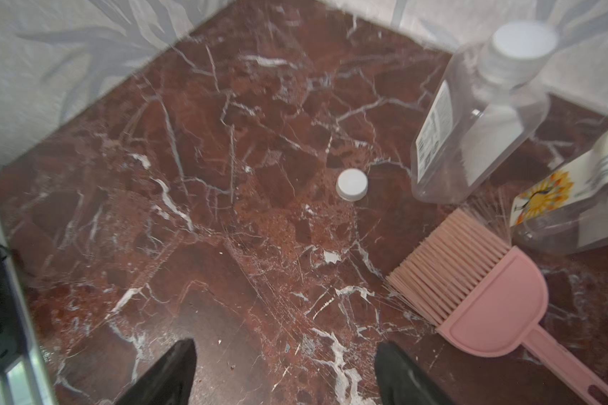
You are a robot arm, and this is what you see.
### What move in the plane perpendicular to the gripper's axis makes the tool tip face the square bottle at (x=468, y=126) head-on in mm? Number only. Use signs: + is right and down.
+152, -59

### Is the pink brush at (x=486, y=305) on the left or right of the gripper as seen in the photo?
right

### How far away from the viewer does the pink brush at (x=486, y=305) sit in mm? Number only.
244

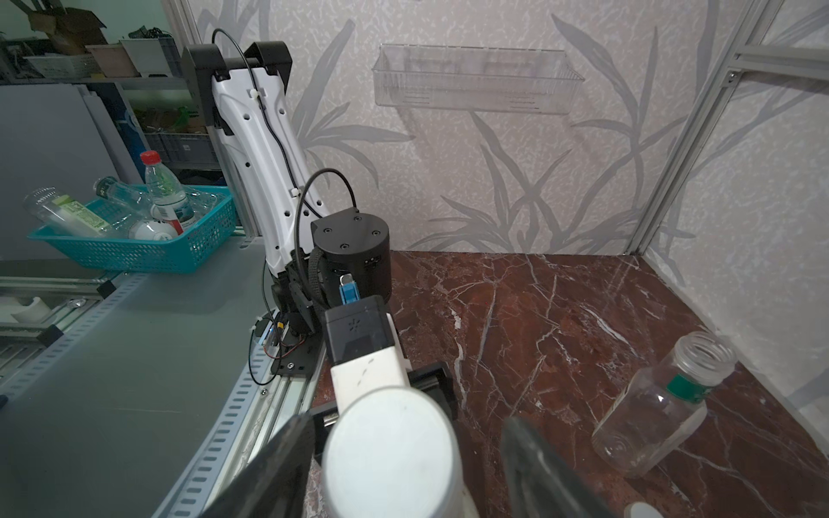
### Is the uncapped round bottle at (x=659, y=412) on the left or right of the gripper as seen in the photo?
right

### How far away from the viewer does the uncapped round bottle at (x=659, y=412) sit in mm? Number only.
306

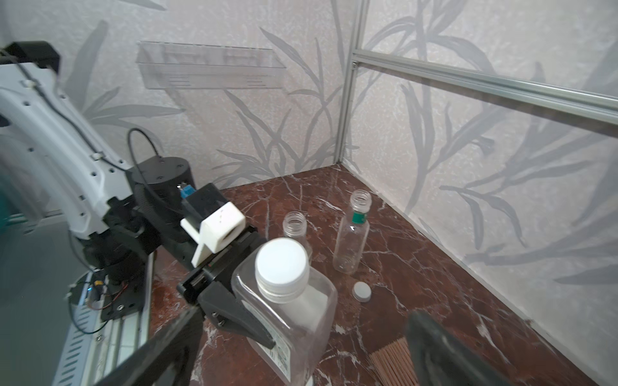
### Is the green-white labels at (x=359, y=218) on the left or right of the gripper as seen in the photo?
right

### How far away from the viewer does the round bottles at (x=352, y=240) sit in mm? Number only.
471

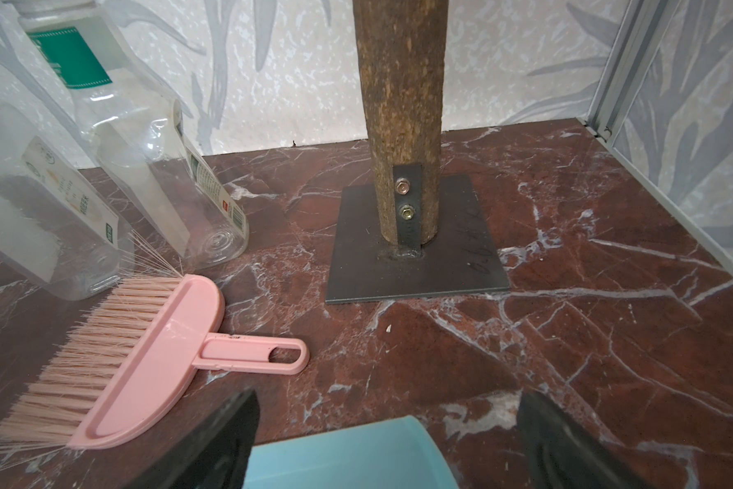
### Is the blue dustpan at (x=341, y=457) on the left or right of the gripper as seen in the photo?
left

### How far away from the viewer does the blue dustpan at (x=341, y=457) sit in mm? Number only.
151

